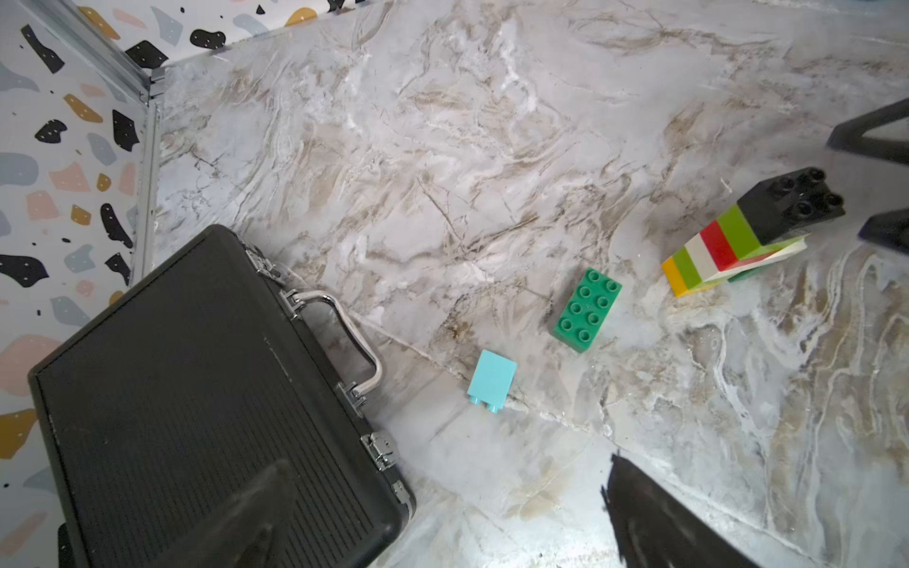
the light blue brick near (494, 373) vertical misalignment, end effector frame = 9.0 centimetres down
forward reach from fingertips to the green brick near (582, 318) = 17.3 centimetres
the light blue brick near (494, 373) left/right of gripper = Right
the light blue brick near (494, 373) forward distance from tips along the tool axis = 15.2 centimetres
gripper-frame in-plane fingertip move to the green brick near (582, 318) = 11.4 centimetres to the right and 5.2 centimetres down
